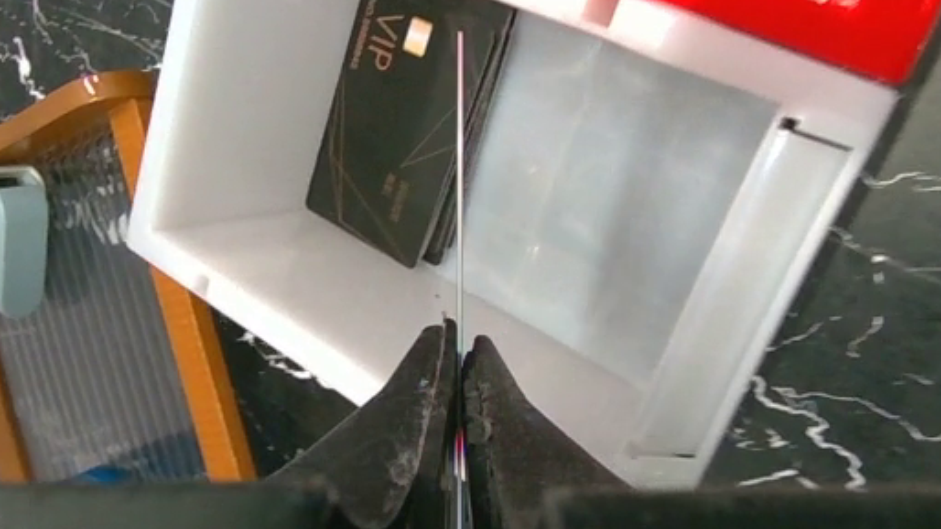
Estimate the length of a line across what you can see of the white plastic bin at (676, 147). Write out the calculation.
True size ≈ 18.3 cm
Edge pixels: (161, 82), (790, 301)
Size in the image = √((790 - 161)² + (301 - 82)²) = 666 px
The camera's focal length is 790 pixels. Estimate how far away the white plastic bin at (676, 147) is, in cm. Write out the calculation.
Depth = focal length × true size / size in the image = 790 × 18.3 / 666 = 21.7 cm
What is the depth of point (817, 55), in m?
0.168
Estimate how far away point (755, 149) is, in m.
0.224
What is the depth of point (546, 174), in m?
0.257
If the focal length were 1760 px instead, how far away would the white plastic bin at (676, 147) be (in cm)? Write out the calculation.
Depth = focal length × true size / size in the image = 1760 × 18.3 / 666 = 48.4 cm
